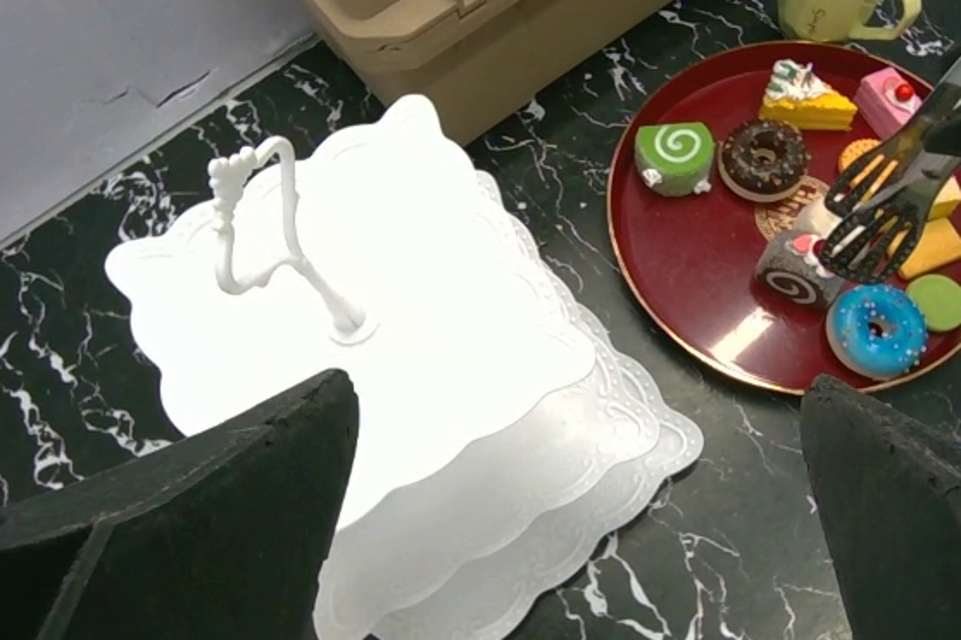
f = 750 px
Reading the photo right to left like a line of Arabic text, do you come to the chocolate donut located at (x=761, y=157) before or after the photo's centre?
before
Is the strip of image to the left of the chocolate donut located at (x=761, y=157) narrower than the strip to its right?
no
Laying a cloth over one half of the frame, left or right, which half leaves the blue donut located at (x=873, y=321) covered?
right
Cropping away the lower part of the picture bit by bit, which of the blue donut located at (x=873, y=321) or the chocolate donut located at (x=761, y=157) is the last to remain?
the chocolate donut
